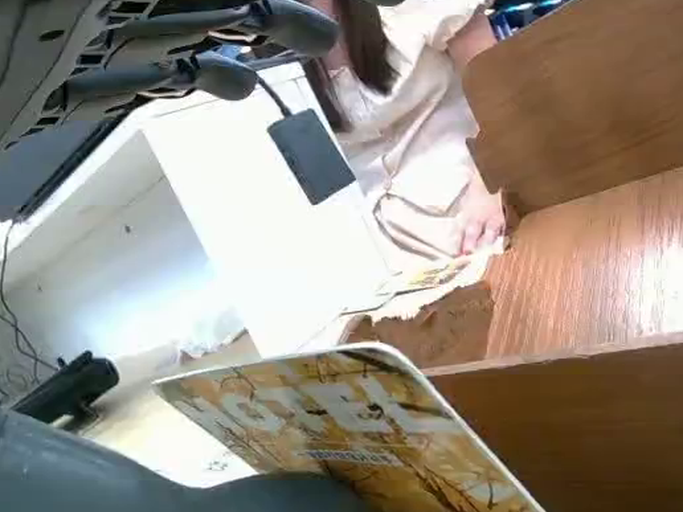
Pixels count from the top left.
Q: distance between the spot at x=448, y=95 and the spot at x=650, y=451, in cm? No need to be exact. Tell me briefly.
Measured in 3D, the distance from the spot at x=448, y=95 to the spot at x=650, y=451 is 74 cm.
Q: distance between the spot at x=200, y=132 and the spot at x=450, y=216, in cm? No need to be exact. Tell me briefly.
Measured in 3D, the distance from the spot at x=200, y=132 to the spot at x=450, y=216 is 37 cm.
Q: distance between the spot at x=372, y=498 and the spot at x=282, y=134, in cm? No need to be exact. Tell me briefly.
Measured in 3D, the distance from the spot at x=372, y=498 to the spot at x=282, y=134 is 35 cm.
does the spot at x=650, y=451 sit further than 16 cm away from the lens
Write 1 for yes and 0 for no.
0
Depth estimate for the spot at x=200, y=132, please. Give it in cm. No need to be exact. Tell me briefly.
The spot at x=200, y=132 has a depth from the camera of 48 cm.
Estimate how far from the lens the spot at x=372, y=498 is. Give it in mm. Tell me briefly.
The z-distance from the camera to the spot at x=372, y=498 is 92 mm.
